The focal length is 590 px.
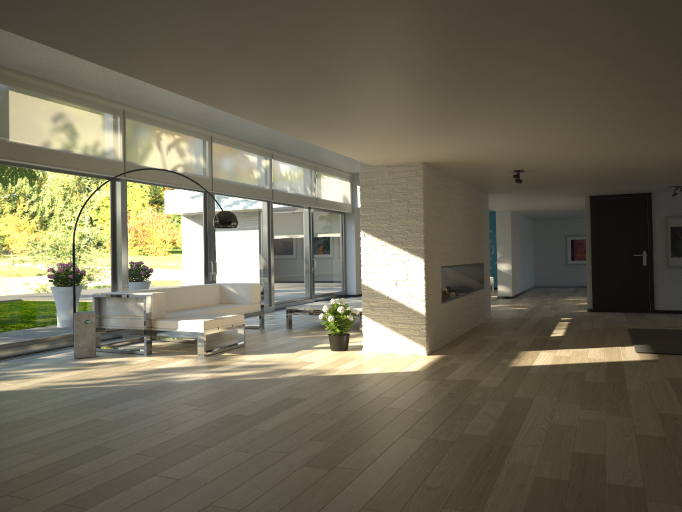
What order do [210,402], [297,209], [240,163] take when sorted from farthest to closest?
[297,209], [240,163], [210,402]

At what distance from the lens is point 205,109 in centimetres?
806

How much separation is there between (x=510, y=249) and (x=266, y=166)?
5.79 metres

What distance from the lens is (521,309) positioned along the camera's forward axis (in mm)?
10713

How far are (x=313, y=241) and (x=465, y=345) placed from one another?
6.71 meters

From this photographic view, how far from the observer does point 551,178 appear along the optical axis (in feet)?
24.5

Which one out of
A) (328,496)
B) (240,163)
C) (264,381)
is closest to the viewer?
(328,496)

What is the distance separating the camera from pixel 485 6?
7.33 ft

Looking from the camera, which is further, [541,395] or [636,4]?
[541,395]

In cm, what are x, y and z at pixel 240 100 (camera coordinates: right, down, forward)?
(-59, -88, 350)

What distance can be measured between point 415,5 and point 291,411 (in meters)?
2.67

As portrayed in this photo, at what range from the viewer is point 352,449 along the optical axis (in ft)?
10.2

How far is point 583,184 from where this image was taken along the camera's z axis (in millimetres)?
8204

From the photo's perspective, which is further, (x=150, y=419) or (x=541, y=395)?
(x=541, y=395)

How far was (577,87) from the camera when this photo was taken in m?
3.36

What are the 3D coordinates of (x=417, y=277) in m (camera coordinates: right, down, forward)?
(0.77, 0.29, 5.99)

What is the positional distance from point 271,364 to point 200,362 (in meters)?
0.74

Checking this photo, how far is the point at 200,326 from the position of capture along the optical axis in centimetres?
615

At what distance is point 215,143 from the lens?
31.2ft

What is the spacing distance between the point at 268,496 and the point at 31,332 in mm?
5113

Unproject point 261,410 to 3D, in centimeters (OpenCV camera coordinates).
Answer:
(-53, 108, 395)

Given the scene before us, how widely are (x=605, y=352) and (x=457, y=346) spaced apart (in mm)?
1498

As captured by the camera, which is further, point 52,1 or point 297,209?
point 297,209
